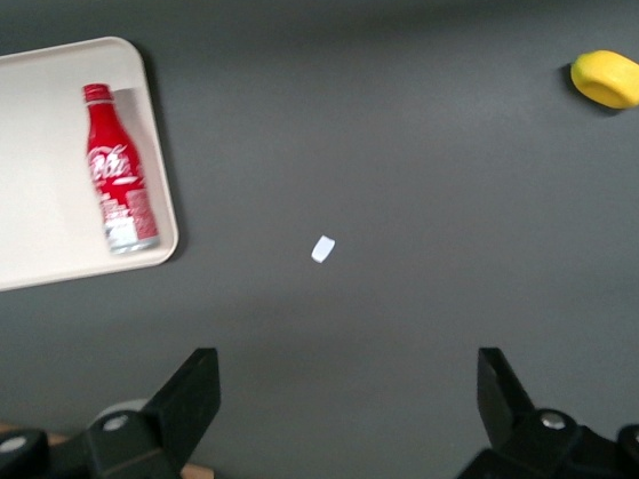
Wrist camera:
- Give the depth of the bottle relative to the camera. I need it in centimeters.
- Approximately 49.3 centimetres.
- Give me a length estimate for the bottle. I need it in centimeters.
- Approximately 19.1 centimetres.
- how far between the bottle at (130, 230) and the tray at (52, 232)
I need it in centimeters.
- Approximately 12.5 centimetres.
- depth from camera for the tray
I need it in centimeters.
- Approximately 53.2 centimetres.
